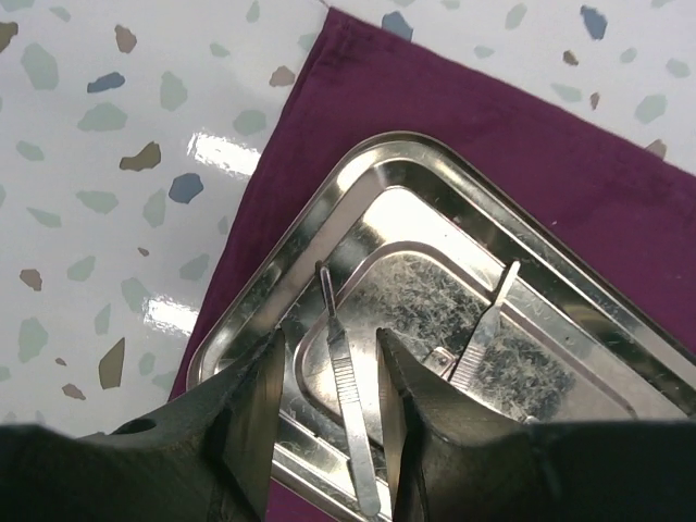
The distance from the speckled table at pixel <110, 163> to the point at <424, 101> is 14 centimetres.
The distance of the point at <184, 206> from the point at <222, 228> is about 2 centimetres.
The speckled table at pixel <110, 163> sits 18 centimetres from the camera.
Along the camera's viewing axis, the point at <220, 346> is 19 centimetres out.
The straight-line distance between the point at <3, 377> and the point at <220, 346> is 10 centimetres.
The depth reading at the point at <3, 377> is 20 centimetres.
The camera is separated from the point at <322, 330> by 20 centimetres.
